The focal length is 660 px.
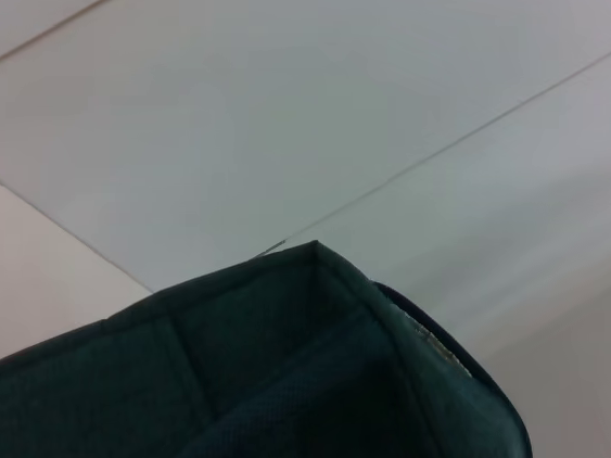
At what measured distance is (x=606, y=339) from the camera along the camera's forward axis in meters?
1.62

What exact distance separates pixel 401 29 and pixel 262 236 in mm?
256

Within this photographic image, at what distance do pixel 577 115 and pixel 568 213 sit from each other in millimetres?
288

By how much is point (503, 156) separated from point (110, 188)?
0.46 m

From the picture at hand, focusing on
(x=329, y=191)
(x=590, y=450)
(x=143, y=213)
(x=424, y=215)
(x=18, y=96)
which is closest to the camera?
(x=18, y=96)

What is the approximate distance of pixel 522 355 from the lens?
162.5 centimetres

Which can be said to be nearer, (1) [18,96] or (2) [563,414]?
(1) [18,96]

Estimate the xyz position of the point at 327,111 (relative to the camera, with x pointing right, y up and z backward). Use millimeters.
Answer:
(18, 101, -562)

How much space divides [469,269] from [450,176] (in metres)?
0.31

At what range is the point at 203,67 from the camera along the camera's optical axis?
469 millimetres

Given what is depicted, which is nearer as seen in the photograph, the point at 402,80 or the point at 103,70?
the point at 103,70

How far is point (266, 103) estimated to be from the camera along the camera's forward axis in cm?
52.4

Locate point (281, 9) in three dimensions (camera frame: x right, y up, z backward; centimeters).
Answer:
(-1.6, 15.2, -45.6)

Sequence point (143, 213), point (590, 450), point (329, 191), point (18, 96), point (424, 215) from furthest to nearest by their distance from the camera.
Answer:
point (590, 450) > point (424, 215) > point (329, 191) > point (143, 213) > point (18, 96)

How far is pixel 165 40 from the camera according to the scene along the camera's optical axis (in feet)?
1.44

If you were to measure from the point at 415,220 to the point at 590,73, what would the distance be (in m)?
0.25

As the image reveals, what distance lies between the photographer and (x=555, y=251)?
3.774 ft

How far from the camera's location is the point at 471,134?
69.5 cm

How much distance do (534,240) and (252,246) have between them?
558 millimetres

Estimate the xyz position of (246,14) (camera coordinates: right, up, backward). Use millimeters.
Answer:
(-40, 145, -448)

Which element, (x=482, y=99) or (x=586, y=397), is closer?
(x=482, y=99)

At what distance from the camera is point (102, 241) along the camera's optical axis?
23.03 inches

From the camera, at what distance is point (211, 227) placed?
2.064 ft
